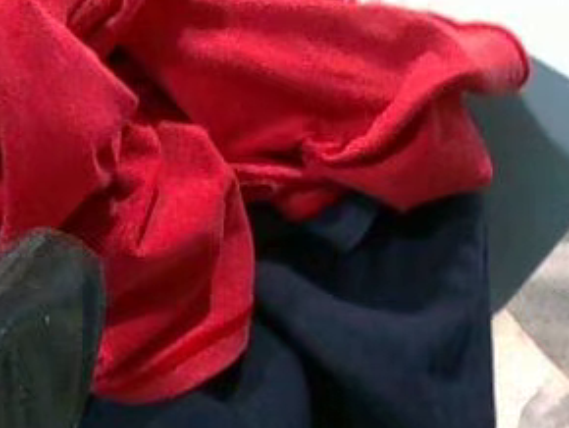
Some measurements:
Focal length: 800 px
> Find the depth of the point at 83,10.
24.0 centimetres
> Would you say the point at 346,55 is behind the point at 130,250, depth-wise, from the camera's view? Answer yes or no.
Yes
> Would you say the point at 373,114 or the point at 560,334 is farther from the camera?
The point at 560,334
> Please tell me the depth of the point at 314,307 as seen from the camera.
26.8 centimetres
> what depth is the point at 383,160 at
25.3 centimetres
